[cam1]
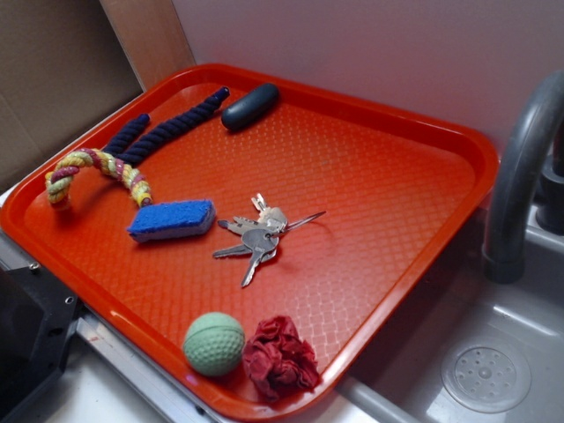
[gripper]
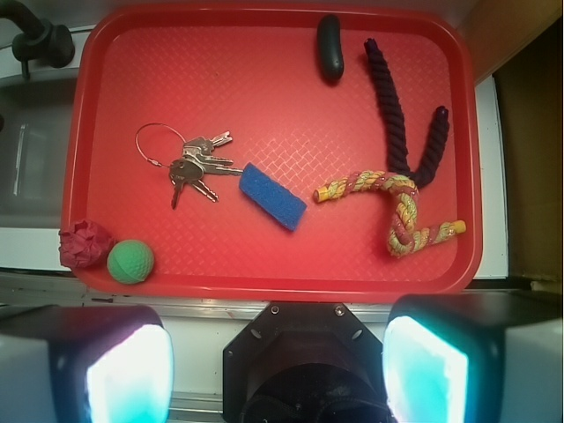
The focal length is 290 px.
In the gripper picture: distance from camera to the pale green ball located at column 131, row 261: 257 mm
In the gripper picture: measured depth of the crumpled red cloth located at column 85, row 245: 258 mm
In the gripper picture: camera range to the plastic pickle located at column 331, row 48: 290 mm
